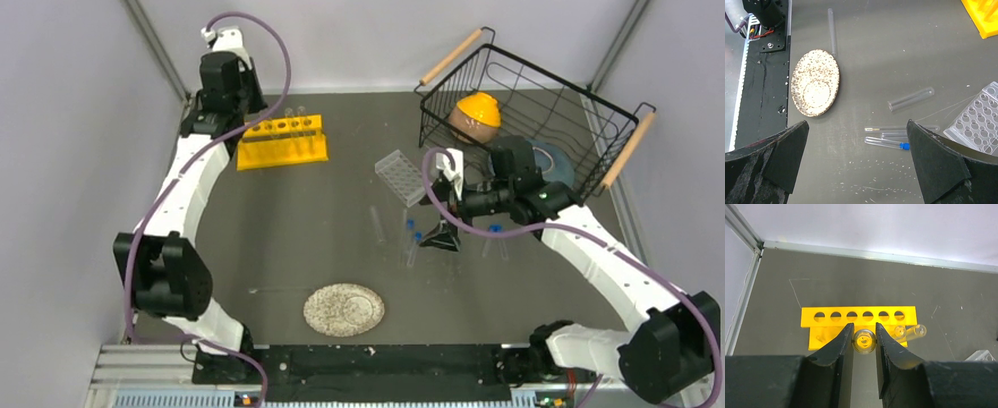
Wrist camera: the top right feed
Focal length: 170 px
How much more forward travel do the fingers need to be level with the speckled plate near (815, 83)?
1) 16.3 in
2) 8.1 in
2) 8.1 in
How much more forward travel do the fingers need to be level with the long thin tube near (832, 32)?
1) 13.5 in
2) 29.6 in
1) 13.5 in
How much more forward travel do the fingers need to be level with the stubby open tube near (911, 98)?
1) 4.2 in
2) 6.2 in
2) 6.2 in
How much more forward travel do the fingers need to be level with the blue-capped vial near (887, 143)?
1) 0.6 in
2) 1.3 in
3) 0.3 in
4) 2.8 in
4) 2.8 in
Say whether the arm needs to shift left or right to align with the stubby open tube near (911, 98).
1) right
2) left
1) right
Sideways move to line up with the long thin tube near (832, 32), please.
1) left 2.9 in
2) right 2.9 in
1) left 2.9 in
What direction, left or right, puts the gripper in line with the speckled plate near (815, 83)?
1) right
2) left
2) left
